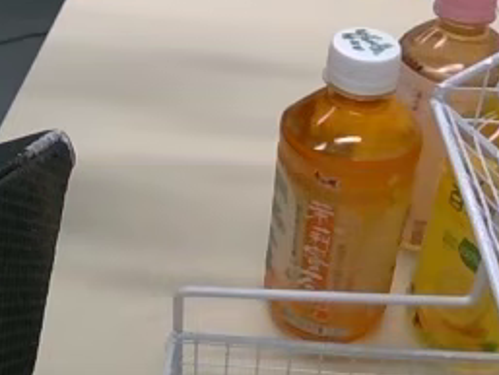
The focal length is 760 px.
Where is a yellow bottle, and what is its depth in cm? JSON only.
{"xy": [447, 331], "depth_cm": 37.6}
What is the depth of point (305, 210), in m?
0.348
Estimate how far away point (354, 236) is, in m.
0.350
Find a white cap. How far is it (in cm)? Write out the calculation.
Location: (364, 55)
Opposite edges: (328, 55), (398, 69)
Apparent size = sqrt((398 - 328)^2 + (69 - 55)^2) = 71 px
Physical size ≈ 3.1 cm
Depth = focal length * physical size / apparent size = 760 * 3.1 / 71 = 33.2 cm
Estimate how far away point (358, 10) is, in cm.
70.4
